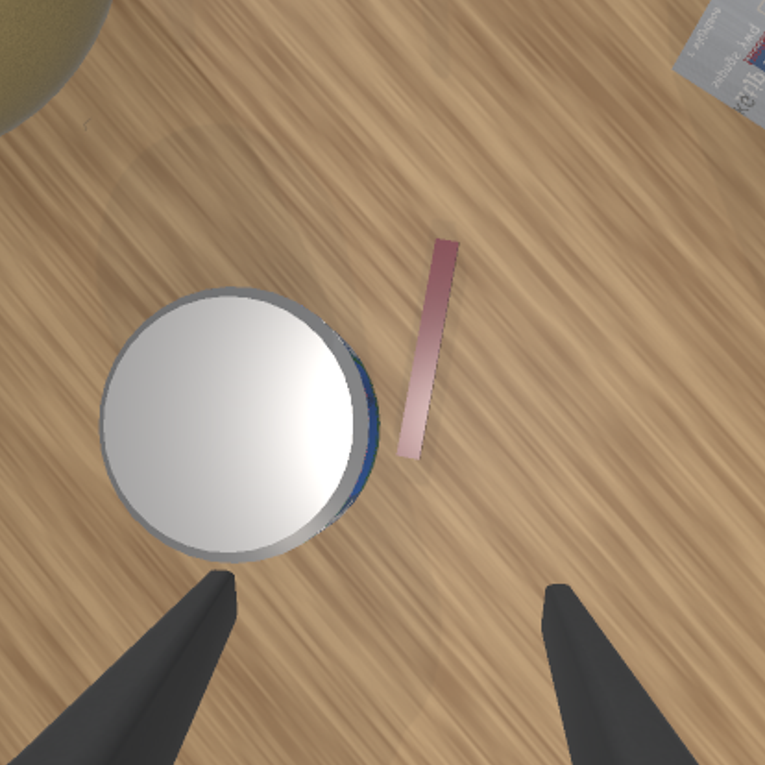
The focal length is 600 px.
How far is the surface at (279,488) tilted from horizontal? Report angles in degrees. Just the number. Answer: 0
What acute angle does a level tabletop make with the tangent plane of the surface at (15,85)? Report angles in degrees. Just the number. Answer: 70
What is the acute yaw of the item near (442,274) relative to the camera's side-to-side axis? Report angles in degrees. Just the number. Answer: 80
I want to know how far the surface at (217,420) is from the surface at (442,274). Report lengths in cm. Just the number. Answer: 9.0
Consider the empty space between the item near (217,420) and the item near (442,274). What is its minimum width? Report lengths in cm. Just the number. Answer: 0.7
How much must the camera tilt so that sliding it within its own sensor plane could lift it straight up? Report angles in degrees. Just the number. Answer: 81
